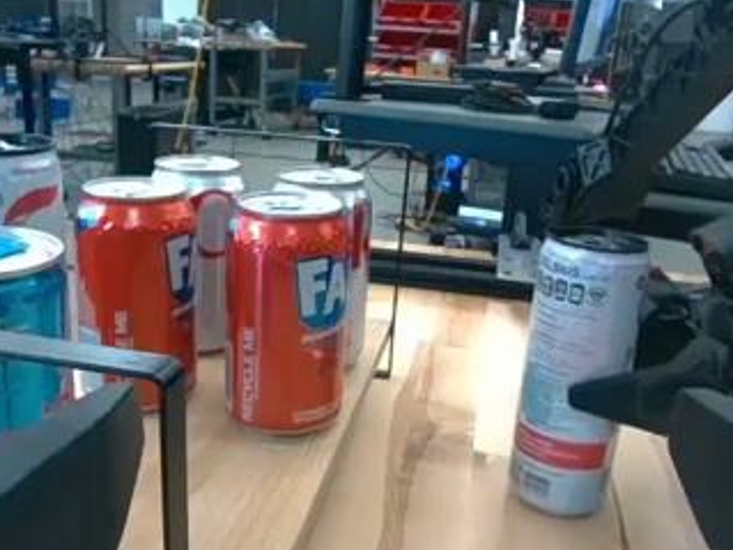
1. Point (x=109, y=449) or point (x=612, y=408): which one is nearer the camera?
Point (x=109, y=449).
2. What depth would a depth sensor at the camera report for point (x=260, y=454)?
380 mm.
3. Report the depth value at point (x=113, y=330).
391 mm.
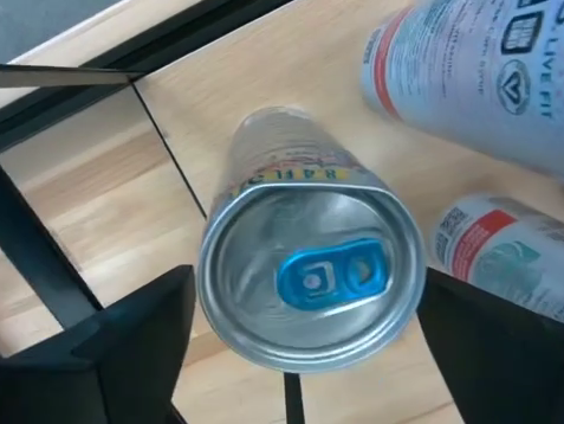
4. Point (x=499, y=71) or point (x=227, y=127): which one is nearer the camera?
Point (x=499, y=71).
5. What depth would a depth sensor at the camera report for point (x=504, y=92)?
81 mm.
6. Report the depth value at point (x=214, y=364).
308 mm.
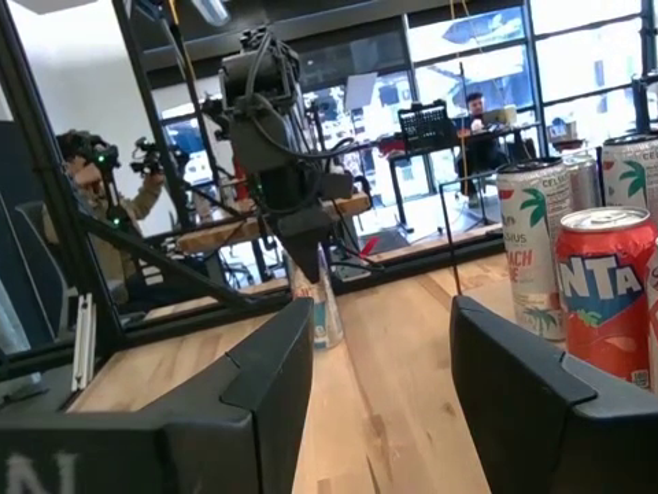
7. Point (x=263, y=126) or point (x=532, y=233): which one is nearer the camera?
Point (x=532, y=233).
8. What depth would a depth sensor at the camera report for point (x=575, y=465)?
63 mm.
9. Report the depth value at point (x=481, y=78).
3501 mm.
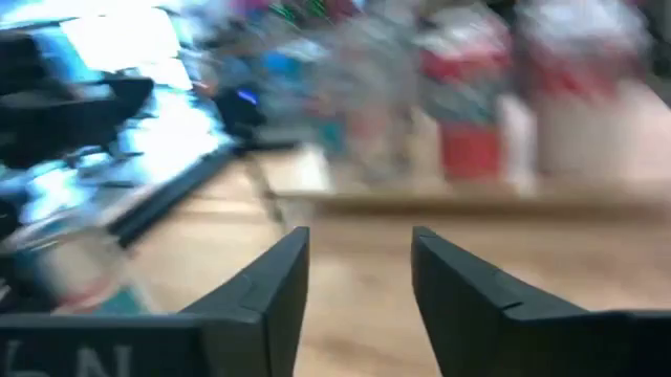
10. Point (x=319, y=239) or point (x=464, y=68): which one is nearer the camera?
Point (x=464, y=68).
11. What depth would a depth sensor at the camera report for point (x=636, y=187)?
275 mm.
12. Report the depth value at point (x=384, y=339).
268 mm.
